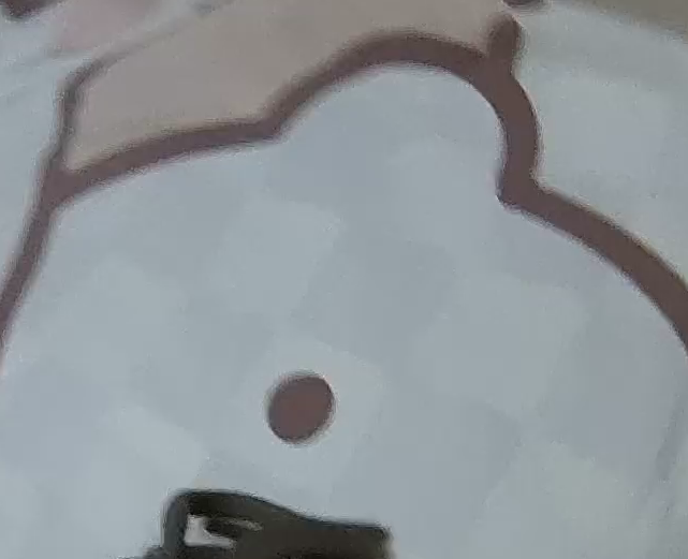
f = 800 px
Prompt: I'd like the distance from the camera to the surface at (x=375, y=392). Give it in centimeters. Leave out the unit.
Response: 21.2

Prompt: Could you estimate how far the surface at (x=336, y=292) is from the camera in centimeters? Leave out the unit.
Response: 23.1

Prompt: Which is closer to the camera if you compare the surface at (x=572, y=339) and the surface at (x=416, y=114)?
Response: surface at (x=572, y=339)

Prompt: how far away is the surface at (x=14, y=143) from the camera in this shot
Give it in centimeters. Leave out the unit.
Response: 30.4

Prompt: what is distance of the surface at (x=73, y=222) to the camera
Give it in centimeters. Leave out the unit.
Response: 27.1

